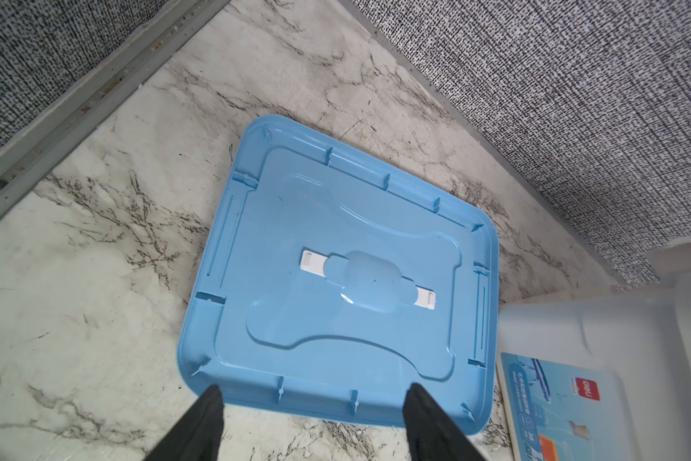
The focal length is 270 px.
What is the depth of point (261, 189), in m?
0.264
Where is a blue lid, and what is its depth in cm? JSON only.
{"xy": [345, 300], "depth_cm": 27.6}
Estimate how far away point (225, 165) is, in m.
0.261
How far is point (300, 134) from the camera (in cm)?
28.4
